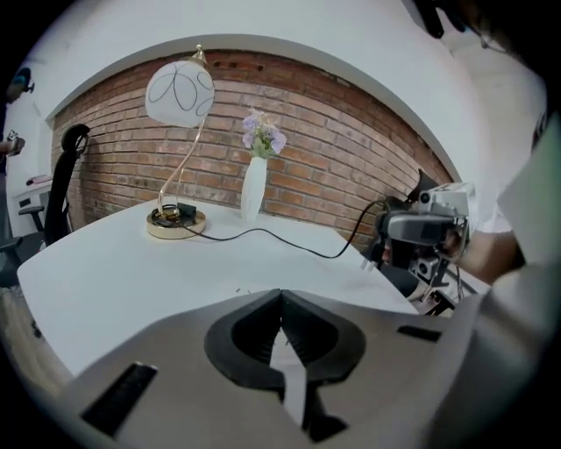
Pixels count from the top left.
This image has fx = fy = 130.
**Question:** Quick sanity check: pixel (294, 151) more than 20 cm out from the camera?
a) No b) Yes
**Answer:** b)

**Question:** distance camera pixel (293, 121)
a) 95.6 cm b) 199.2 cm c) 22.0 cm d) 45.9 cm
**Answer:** d)

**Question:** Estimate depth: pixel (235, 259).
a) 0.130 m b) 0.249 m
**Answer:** b)

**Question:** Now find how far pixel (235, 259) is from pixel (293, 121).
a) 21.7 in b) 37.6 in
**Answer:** a)

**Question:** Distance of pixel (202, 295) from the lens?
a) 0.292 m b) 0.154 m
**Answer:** b)

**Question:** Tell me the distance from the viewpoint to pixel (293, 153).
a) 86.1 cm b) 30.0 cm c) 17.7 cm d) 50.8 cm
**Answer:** d)

